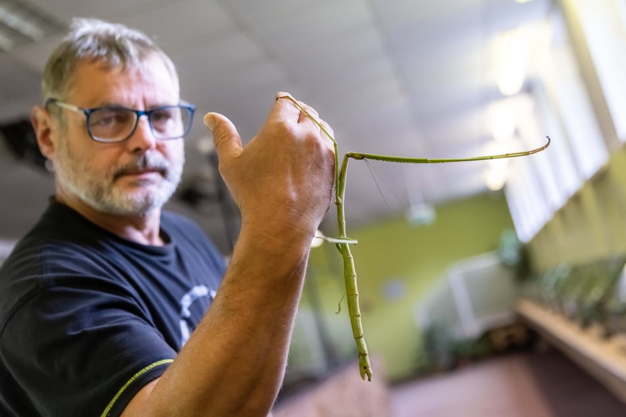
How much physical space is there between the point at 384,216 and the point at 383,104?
231 inches

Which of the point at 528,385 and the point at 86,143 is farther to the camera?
the point at 528,385

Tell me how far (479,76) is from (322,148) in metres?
5.42

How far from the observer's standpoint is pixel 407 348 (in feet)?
41.2

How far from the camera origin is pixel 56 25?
3396 millimetres

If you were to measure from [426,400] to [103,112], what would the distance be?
27.2 feet

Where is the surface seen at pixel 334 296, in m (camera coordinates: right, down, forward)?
(0.35, 1.45, 9.82)

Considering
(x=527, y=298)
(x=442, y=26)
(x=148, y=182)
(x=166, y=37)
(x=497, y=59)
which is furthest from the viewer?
(x=527, y=298)

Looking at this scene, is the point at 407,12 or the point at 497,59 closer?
the point at 407,12

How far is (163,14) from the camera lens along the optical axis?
3.46m

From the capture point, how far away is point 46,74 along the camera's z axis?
1.24 m

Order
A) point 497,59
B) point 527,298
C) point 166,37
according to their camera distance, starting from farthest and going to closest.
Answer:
point 527,298
point 497,59
point 166,37

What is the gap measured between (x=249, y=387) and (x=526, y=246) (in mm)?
11729

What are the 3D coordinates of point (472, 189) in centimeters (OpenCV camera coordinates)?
(319, -39, 1198)

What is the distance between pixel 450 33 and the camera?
14.9ft

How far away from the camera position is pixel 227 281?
0.67m

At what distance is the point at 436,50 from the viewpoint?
15.9ft

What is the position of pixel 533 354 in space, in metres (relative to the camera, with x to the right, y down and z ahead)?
(3.67, 2.43, 10.00)

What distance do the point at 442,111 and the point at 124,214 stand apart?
19.1 ft

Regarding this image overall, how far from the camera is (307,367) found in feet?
22.9

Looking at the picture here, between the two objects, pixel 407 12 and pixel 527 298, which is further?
pixel 527 298

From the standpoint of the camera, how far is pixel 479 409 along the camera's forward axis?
6.29 m

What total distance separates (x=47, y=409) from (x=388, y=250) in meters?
12.6
